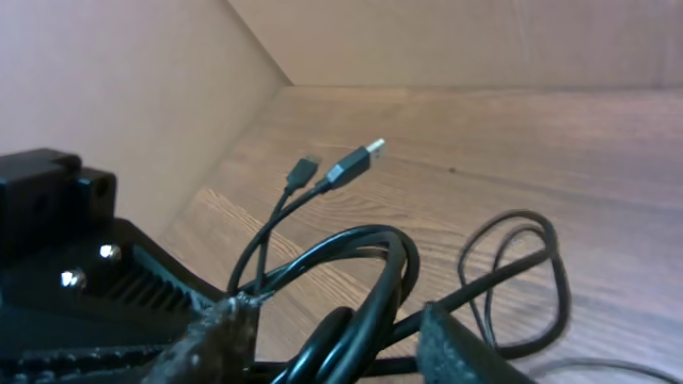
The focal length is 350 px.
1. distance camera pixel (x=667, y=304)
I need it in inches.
I'd estimate 11.5 inches.
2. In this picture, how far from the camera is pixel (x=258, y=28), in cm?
It's about 87.1 centimeters away.
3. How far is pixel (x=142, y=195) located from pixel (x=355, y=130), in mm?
589 millimeters or so.
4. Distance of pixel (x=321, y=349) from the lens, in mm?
I'd say 99 millimeters.
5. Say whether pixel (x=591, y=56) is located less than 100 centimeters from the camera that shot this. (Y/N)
Y.
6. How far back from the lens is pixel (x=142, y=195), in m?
About 0.890 meters from the camera.
